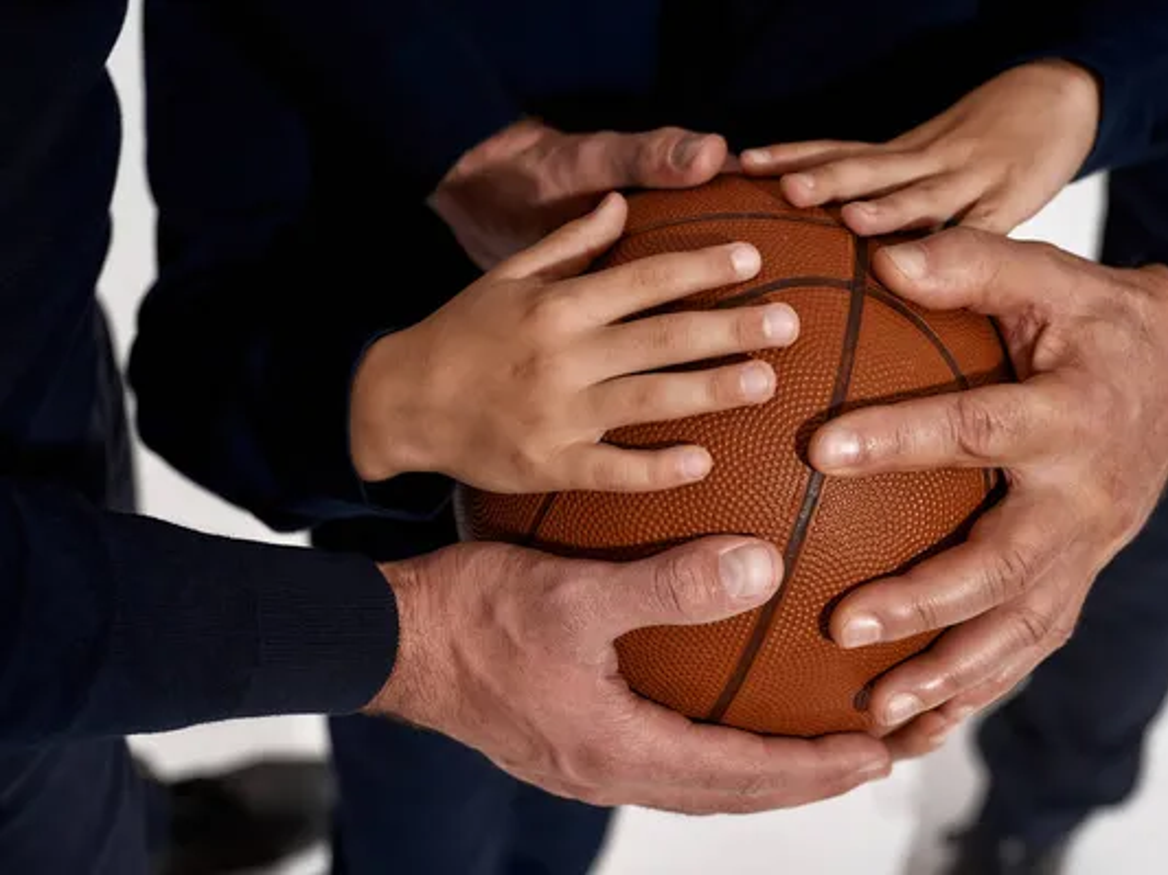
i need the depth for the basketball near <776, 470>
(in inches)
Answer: approximately 32.1 inches
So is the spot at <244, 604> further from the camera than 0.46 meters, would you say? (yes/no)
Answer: yes
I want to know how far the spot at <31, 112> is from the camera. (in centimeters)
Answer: approximately 81.1 centimeters
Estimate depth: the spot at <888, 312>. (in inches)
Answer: approximately 33.3 inches
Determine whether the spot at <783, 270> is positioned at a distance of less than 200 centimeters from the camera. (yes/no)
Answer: yes
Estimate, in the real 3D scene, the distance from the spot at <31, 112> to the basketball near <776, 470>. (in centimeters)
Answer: approximately 33.7 centimeters
